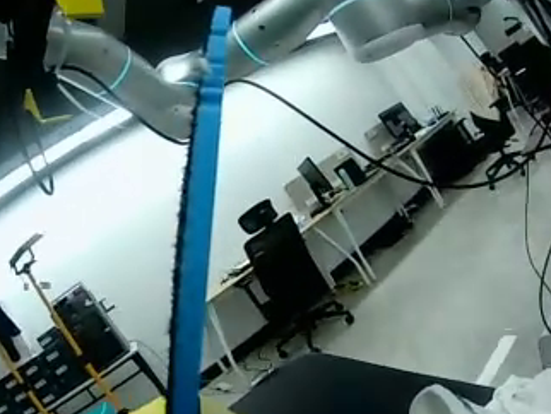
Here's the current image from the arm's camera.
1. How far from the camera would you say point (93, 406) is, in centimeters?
252.3cm
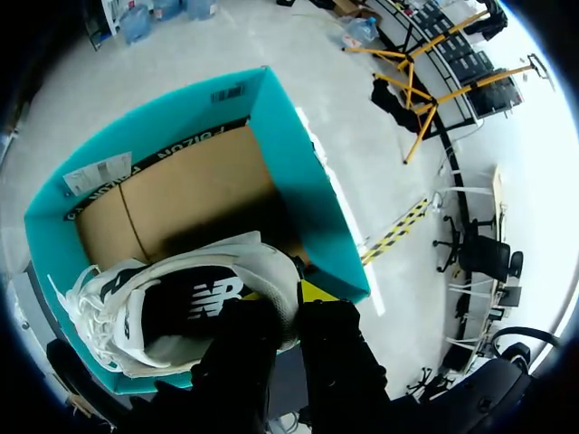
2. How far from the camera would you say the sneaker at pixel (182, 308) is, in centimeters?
10.5cm
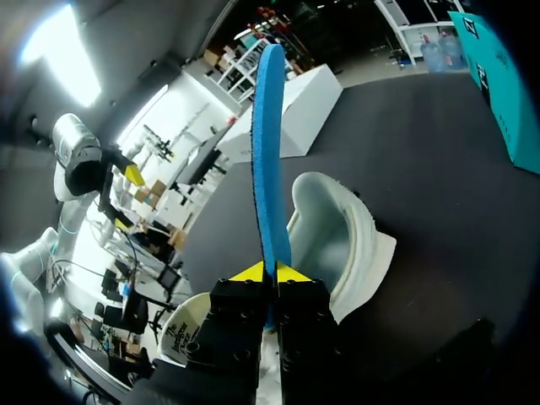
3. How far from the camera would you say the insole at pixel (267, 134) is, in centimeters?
8.8cm
